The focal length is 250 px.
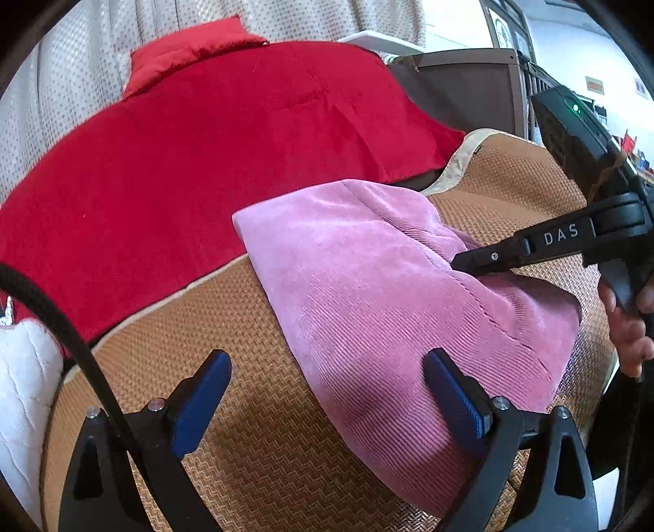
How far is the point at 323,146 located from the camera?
458 mm

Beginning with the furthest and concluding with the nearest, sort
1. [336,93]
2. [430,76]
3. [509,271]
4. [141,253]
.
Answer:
[430,76] > [336,93] > [141,253] > [509,271]

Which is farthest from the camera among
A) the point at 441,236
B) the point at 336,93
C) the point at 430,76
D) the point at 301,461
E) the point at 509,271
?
the point at 430,76

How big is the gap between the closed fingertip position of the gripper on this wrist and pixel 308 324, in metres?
0.043

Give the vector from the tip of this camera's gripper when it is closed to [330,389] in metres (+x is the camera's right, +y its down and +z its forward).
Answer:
(0.004, 0.031, 0.011)

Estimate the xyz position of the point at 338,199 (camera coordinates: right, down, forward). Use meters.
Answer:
(0.014, -0.087, 0.257)

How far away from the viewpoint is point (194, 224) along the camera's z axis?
0.396 m

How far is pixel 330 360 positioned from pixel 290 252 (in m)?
0.106

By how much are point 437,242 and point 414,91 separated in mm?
810

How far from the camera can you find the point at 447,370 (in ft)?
0.304

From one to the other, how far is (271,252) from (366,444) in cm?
17.8

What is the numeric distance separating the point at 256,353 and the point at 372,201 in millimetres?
187

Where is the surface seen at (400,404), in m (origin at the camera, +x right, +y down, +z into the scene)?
(0.038, 0.062, 0.112)

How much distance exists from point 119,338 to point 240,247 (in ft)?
0.859

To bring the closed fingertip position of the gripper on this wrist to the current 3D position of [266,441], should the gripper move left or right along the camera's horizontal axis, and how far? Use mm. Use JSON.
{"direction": "left", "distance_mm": 44}

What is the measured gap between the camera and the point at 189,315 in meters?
0.297

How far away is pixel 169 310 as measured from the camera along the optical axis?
318 mm

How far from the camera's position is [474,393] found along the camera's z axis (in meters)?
0.072

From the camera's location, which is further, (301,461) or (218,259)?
(218,259)

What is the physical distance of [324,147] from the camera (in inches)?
18.04

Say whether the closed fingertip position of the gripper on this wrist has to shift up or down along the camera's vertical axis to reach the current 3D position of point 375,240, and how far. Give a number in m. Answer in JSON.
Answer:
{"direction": "up", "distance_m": 0.068}

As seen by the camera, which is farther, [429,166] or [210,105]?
[429,166]

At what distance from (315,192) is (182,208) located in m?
0.280

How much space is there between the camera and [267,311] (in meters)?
0.273

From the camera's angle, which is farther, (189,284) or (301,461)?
(189,284)

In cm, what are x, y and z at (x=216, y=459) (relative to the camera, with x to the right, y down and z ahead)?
(-8.4, 13.7, 14.4)

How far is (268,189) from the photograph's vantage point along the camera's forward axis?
0.430 metres
